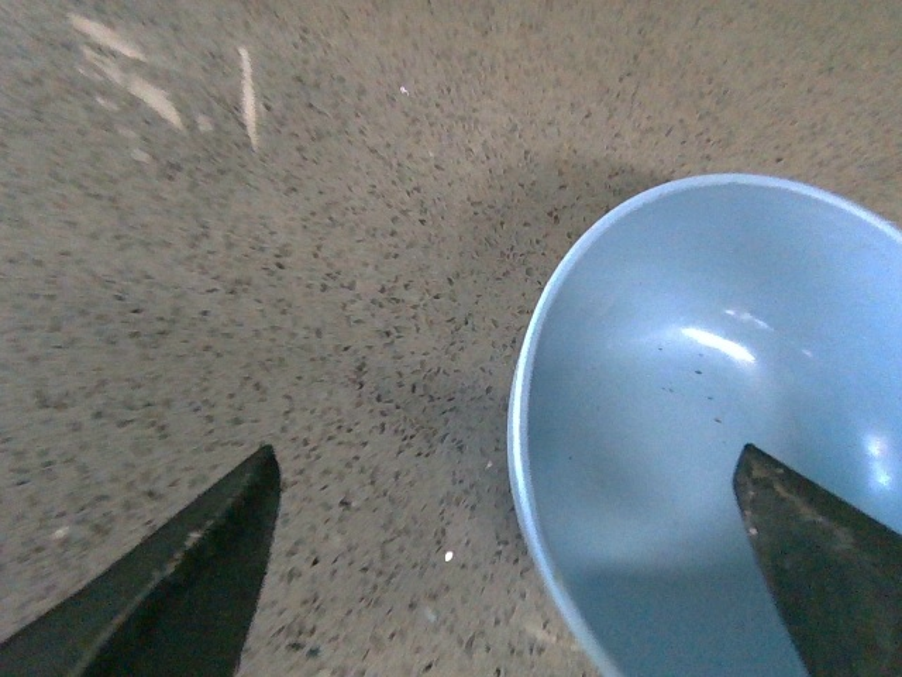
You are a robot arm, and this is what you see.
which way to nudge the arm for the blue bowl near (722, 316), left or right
right
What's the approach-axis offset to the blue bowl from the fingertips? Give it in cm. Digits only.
8.1
